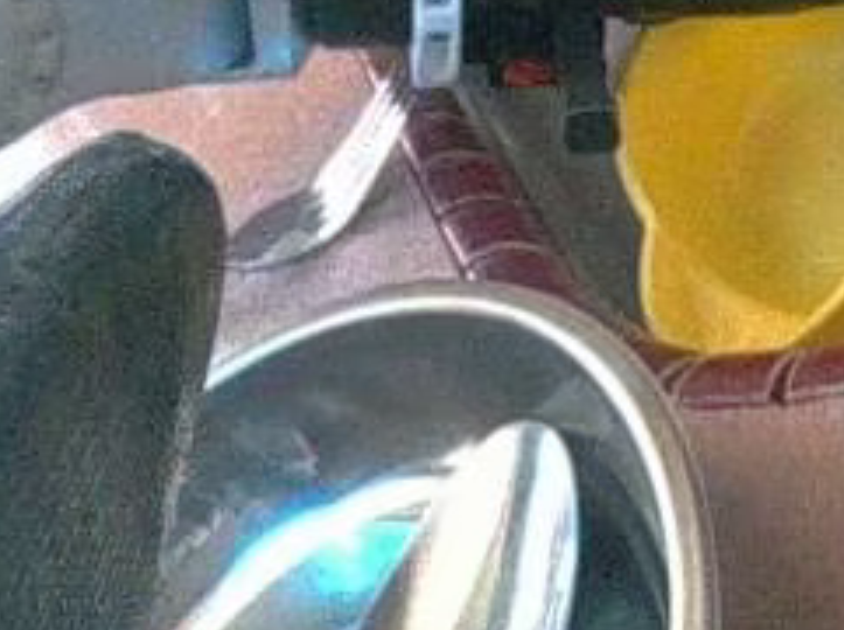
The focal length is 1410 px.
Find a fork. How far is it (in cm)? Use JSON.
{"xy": [292, 229], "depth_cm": 31.2}
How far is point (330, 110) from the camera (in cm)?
34.7
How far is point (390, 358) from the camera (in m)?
0.225
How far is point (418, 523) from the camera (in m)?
0.211
